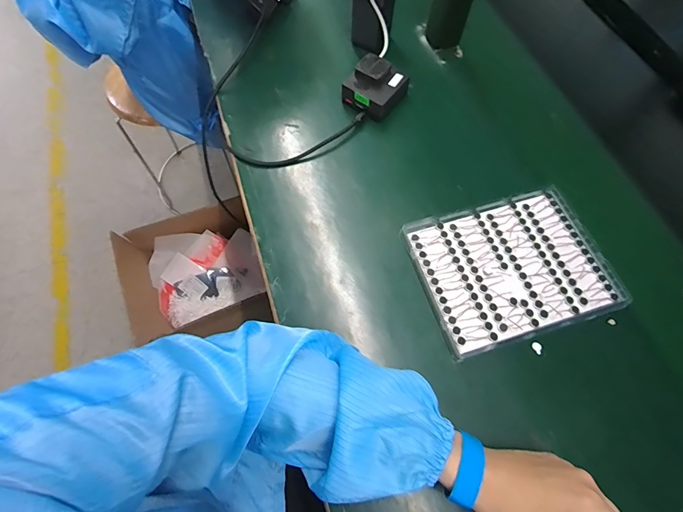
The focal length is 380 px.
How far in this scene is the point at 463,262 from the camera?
1.465 ft

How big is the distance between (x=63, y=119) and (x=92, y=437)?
157.6 cm

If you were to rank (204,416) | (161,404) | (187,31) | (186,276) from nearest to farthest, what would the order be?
(161,404) → (204,416) → (187,31) → (186,276)

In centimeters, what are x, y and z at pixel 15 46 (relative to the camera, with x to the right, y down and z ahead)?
(-138.4, -89.1, 159.5)

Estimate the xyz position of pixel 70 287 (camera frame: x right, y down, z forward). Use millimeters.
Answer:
(-808, 95, 1121)

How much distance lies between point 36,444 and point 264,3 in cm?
63.6

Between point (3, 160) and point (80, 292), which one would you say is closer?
point (80, 292)

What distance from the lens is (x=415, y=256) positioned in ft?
1.454

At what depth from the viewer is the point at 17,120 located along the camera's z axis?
147.4 cm

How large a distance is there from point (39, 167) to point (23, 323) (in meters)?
0.636

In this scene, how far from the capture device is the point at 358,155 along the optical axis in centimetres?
83.2

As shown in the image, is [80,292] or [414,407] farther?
[80,292]

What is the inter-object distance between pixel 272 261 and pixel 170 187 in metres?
1.100

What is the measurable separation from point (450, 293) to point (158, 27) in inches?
27.06

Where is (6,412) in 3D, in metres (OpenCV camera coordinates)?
(-0.186, 0.087, 0.208)

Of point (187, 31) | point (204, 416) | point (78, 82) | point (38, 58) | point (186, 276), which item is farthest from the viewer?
point (38, 58)

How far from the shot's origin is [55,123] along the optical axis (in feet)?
4.494

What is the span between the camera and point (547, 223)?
1.545 feet

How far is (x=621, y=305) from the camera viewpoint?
0.419 meters

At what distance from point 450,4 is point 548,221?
0.347m

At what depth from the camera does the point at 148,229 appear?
89.0 centimetres

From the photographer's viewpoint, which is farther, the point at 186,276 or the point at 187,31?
the point at 186,276

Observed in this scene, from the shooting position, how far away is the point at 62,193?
1289 millimetres
